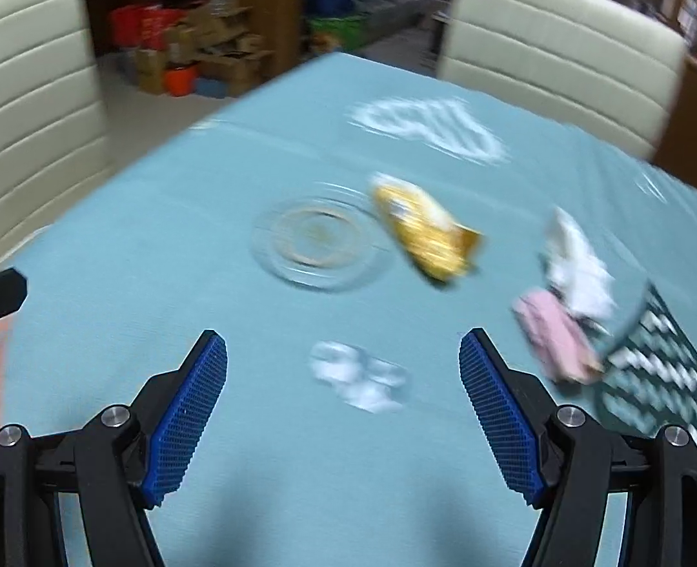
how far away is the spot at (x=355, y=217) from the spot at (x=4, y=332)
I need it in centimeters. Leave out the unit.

25.5

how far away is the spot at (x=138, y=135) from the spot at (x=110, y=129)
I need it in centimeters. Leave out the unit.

22.1

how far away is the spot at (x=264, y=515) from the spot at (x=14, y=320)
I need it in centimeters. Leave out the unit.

19.2

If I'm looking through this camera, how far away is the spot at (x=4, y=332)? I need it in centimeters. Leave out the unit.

17.9

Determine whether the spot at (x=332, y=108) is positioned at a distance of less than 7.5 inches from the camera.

no

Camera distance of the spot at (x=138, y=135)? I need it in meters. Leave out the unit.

1.709

